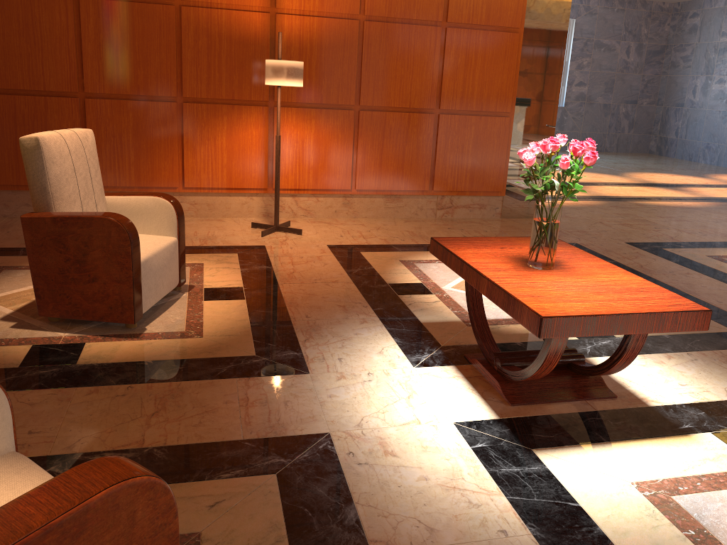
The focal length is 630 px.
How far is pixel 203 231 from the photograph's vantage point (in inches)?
211

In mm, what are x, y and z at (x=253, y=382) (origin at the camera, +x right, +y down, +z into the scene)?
(-486, 593, 2767)

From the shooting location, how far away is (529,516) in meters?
1.99

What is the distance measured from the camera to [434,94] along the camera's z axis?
6053 mm

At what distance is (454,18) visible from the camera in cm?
590

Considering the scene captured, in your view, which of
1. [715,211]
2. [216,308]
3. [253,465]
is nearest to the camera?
[253,465]

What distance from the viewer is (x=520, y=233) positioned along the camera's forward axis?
5.94m

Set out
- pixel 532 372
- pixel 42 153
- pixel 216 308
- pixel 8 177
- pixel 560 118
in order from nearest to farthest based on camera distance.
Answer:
pixel 532 372 → pixel 42 153 → pixel 216 308 → pixel 8 177 → pixel 560 118

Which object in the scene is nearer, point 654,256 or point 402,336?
point 402,336

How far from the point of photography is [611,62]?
14555 mm

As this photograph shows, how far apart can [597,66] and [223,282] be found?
12936 mm

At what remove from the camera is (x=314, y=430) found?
2413 mm

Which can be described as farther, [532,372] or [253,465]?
[532,372]

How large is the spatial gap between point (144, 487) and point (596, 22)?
15270 millimetres

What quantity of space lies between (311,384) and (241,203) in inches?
136

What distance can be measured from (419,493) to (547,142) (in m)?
1.50

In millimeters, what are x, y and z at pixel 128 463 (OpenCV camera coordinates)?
(-441, 406, 1184)

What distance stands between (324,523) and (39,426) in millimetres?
1181

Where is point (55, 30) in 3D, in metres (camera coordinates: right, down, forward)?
(-2.52, -1.78, 5.16)

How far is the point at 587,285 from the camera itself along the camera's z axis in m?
2.61

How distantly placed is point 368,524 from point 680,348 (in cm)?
229

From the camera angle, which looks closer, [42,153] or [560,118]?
[42,153]

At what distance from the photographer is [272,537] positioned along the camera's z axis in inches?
72.4
